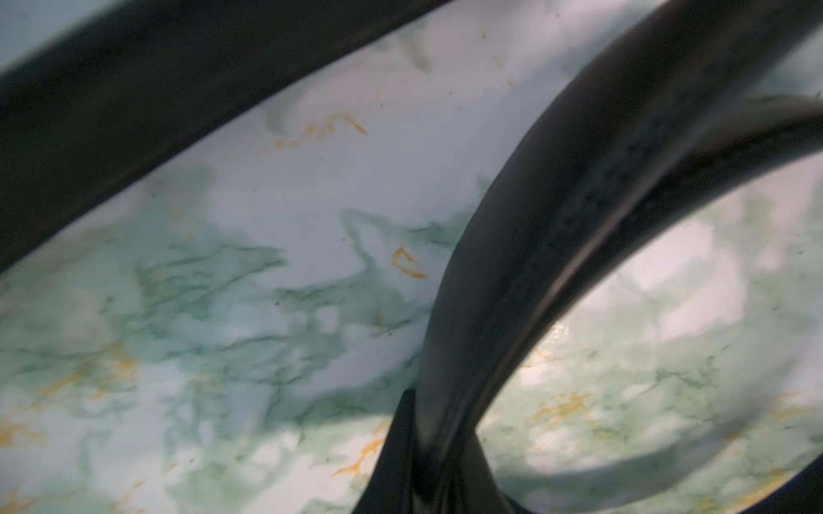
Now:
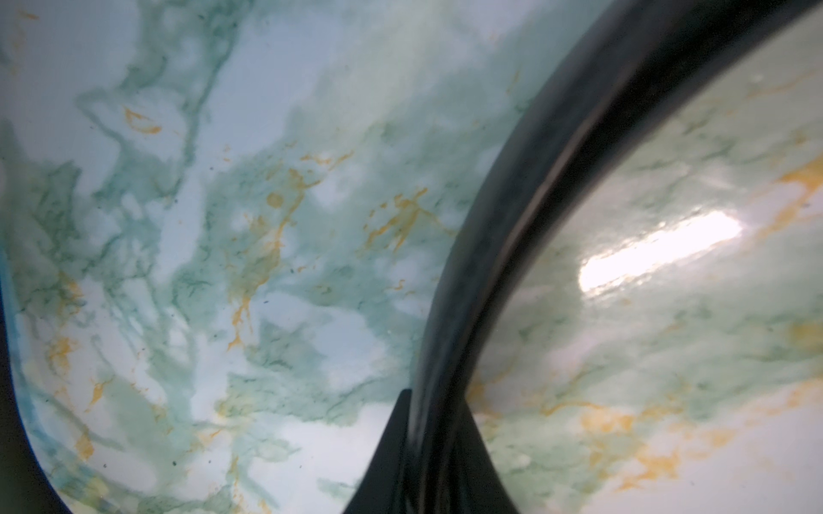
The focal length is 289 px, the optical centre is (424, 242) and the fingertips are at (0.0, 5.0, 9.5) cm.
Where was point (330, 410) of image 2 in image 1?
out of view
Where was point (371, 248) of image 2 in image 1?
[536, 419]
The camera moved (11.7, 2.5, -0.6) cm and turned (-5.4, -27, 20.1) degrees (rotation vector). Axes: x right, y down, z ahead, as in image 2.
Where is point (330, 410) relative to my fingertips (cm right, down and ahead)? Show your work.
In image 1: out of view, so can't triangulate
Depth by eye ≈ 10.9 cm
Right of the camera ≈ -3.6 cm
Down from the camera ≈ 6.0 cm
Offset = (right, down, depth) − fingertips = (-3.6, 6.0, 10.9) − (0.0, 5.0, 9.5) = (-3.6, 1.0, 1.4) cm
Between the fingers? maybe
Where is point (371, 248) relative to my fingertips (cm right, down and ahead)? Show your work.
In image 1: (536, 419)
Lens distortion: small
With the camera's turn undone = (536, 419) rotated by (5.4, 27, -20.1) degrees = (815, 357)
Parallax in x = 815 − 371 = 444 px
Pixels from centre = 815 − 424 = 391 px
Depth = (focal length × move right − pixels from centre × move ahead) / parallax = (289 × 11.7 − 391 × (-0.6)) / 444 = (3381.3 − (-234.6)) / 444 = 3615.9 / 444 = 8.1 cm
Right of the camera = (x − centre x) × depth / focal length = (371 − 424) × 8.1 / 289 = -1.5 cm
Down from the camera = (y − centre y) × depth / focal length = (248 − 242) × 8.1 / 289 = 0.2 cm
Offset = (right, down, depth) − fingertips = (-1.5, 0.2, 8.1) − (0.0, 5.0, 9.5) = (-1.5, -4.8, -1.4) cm
Between the fingers? no
